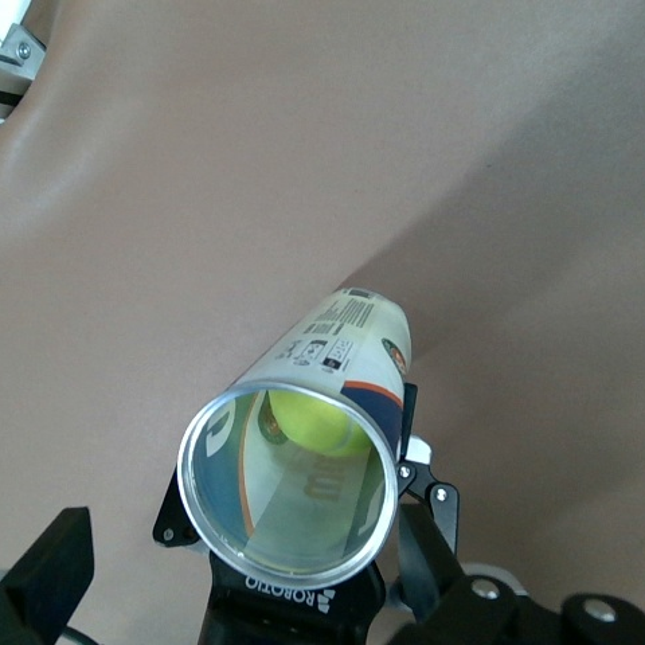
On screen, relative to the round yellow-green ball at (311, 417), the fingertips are lower.
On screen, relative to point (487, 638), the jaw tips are higher.
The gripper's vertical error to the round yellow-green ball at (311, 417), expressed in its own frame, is 0.6 in up.
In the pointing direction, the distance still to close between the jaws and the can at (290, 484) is 1.5 in.
